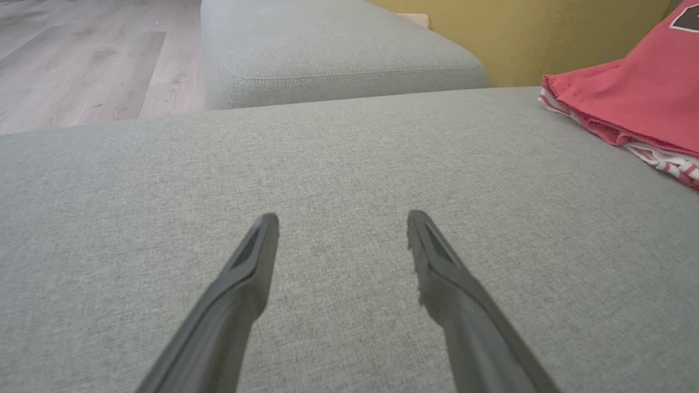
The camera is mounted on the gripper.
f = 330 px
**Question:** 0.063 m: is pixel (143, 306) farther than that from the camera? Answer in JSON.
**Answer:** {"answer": true}

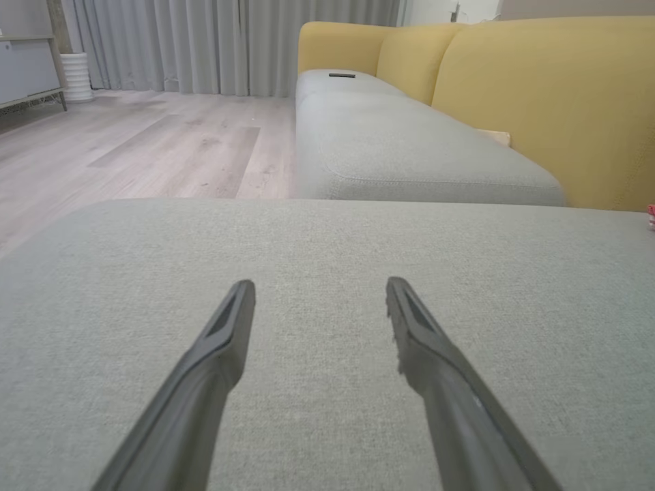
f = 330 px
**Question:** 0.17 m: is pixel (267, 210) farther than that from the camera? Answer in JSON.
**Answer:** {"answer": true}

